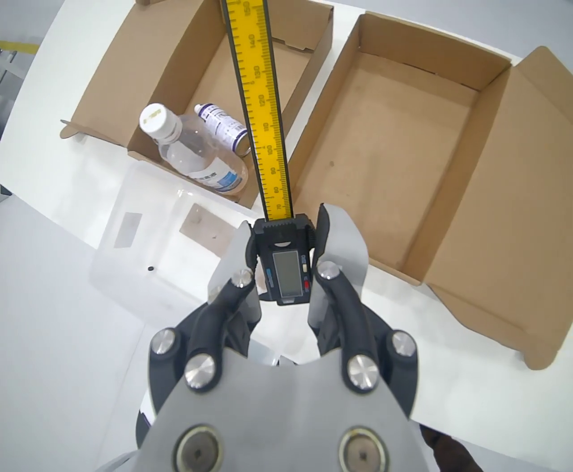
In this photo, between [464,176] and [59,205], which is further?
[59,205]

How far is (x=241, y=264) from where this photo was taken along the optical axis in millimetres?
95

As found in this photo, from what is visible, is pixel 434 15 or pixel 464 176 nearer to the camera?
pixel 464 176

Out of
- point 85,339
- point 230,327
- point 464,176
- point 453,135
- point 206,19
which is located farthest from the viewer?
point 85,339

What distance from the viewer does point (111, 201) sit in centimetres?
41.4

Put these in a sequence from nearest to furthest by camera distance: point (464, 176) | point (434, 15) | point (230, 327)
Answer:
point (230, 327), point (464, 176), point (434, 15)

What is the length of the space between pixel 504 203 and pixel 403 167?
0.434 feet

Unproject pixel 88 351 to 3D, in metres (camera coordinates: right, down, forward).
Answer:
(-1.218, 0.760, 1.222)

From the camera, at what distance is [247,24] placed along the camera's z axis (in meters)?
0.07

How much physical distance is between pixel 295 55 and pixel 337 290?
428 mm

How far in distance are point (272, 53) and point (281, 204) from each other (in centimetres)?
6.2

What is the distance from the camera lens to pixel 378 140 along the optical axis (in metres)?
0.33

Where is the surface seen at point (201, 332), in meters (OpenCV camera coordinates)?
(-0.027, 0.033, 0.067)

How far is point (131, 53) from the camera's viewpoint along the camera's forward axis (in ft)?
1.29

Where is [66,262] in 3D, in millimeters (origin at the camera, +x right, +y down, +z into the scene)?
(-1433, 228, 1310)

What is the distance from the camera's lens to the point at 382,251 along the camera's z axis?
32.3 cm

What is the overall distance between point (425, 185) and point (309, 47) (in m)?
0.29

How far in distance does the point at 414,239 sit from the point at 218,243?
0.31m

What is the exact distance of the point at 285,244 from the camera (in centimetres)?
11.7

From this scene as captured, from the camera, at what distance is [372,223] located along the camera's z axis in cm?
32.8

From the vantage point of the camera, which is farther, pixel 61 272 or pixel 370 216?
pixel 61 272

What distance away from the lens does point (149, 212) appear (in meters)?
0.35

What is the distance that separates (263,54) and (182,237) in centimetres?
36.1
